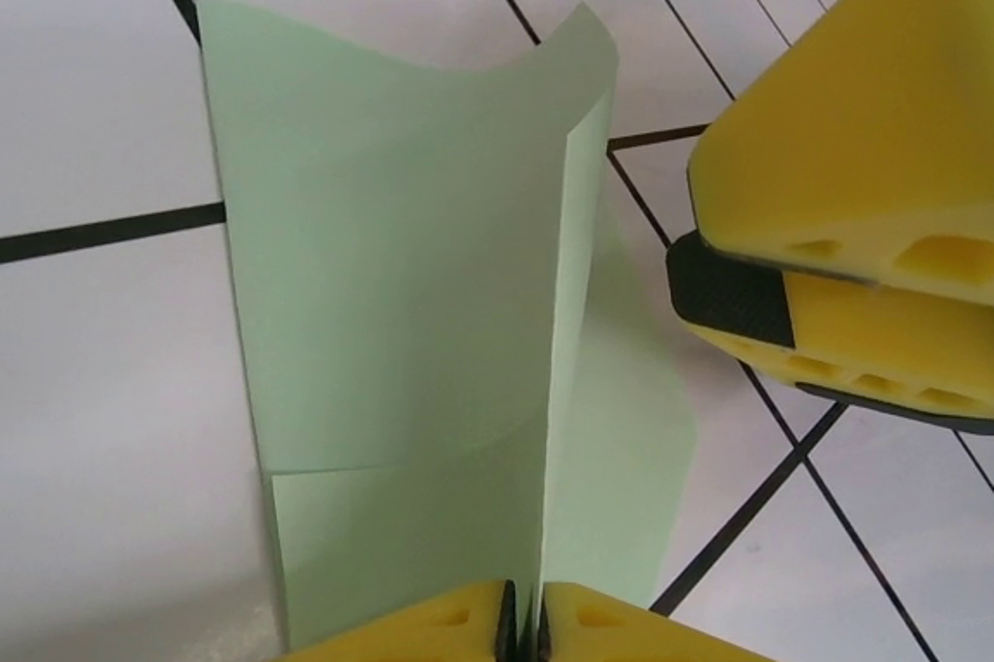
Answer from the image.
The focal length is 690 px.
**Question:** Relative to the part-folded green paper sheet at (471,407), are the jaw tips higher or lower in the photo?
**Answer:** Lower

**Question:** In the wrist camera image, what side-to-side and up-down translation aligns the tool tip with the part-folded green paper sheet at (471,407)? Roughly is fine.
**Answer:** Left 0.01 m, then up 0.01 m

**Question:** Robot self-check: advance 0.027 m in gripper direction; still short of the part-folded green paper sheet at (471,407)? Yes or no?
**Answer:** Yes

